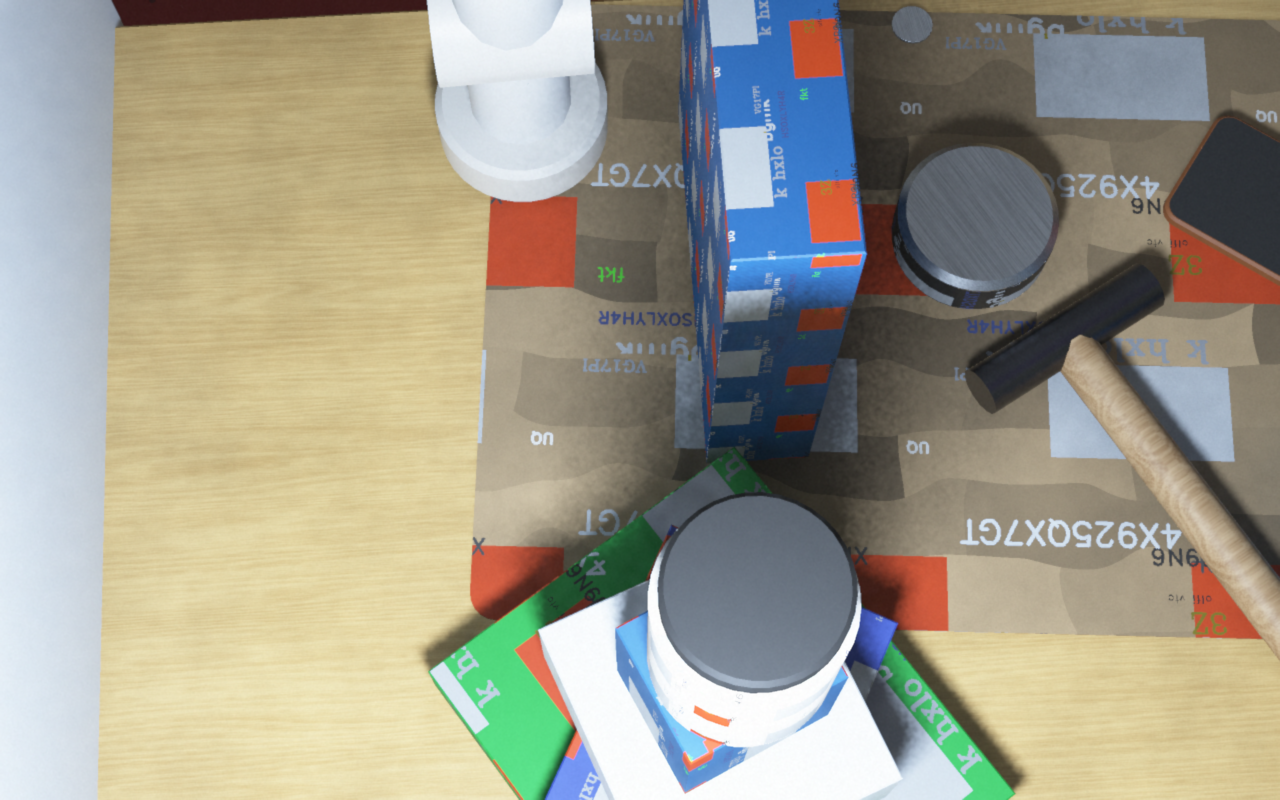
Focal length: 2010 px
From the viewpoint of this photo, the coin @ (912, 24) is one hundred twelve centimetres away.
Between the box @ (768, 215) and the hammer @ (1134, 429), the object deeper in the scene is the hammer.
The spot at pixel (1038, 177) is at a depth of one hundred six centimetres.
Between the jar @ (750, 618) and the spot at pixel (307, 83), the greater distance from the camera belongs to the spot at pixel (307, 83).
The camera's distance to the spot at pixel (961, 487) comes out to one hundred four centimetres.
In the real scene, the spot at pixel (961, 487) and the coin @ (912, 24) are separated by twenty-seven centimetres, point to point.
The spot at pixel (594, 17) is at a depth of one hundred thirteen centimetres.
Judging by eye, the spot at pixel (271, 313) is one hundred seven centimetres from the camera.
